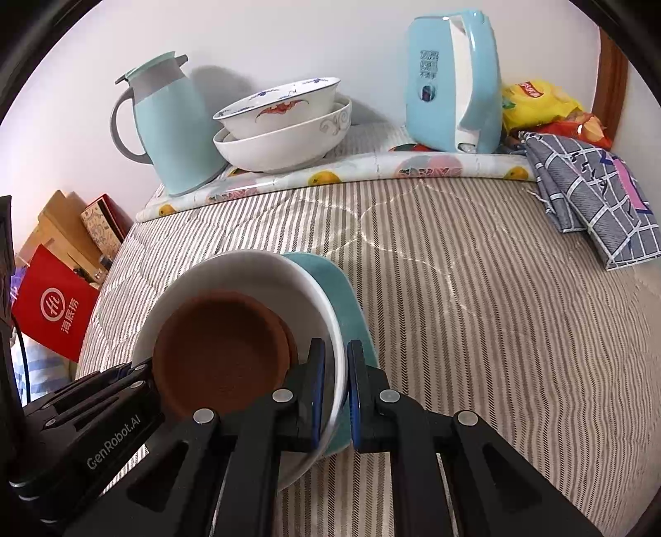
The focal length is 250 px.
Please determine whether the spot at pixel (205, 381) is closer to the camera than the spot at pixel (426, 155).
Yes
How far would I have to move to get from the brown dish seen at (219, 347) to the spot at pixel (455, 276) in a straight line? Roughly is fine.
19 cm
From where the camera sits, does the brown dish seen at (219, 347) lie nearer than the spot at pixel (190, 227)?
Yes
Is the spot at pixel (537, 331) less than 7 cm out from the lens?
No
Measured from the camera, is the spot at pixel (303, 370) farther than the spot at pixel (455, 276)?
No
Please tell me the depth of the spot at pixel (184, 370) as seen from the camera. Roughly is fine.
11 cm
